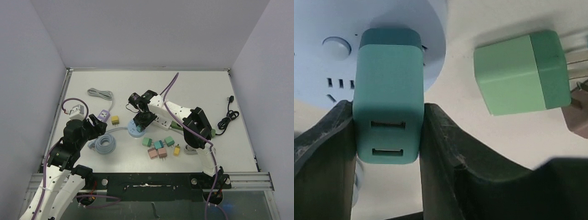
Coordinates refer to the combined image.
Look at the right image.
The teal plug near (389, 96) is approximately 1.0 in in width.
